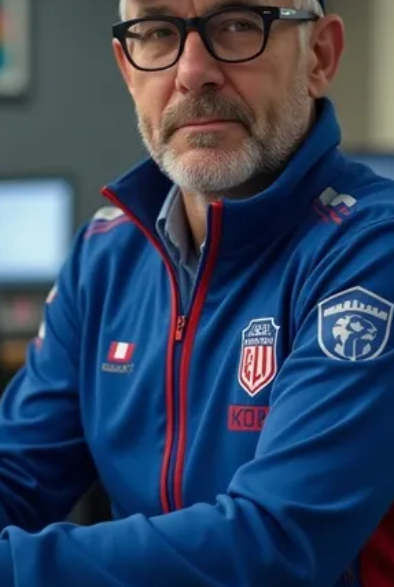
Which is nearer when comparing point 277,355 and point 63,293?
point 277,355

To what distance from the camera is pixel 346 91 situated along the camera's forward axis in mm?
10769

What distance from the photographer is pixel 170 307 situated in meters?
2.70

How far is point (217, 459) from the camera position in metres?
2.53

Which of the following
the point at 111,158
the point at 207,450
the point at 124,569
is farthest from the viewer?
the point at 111,158

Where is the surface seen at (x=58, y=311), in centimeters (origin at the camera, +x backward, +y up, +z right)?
(-298, -2, -17)

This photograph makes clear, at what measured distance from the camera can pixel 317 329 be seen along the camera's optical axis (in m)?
2.37

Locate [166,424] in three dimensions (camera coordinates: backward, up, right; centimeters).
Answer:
(-263, -14, -3)

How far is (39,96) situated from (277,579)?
7.55 m

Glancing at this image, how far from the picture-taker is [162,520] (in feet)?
7.21

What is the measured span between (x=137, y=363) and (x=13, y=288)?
656cm

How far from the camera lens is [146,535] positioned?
7.15ft

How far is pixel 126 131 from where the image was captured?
9.96 meters

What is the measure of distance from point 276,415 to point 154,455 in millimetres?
357

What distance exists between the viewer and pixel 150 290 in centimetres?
281

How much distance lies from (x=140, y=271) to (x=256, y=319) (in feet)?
1.15

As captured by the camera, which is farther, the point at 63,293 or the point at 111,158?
the point at 111,158

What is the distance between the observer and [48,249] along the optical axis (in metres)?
9.34

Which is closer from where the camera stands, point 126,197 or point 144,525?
point 144,525

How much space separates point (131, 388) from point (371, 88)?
8025mm

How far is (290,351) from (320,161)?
28 centimetres

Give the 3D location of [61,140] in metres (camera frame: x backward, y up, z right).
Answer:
(-9.73, 0.60, -0.54)

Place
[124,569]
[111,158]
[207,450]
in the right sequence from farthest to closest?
1. [111,158]
2. [207,450]
3. [124,569]
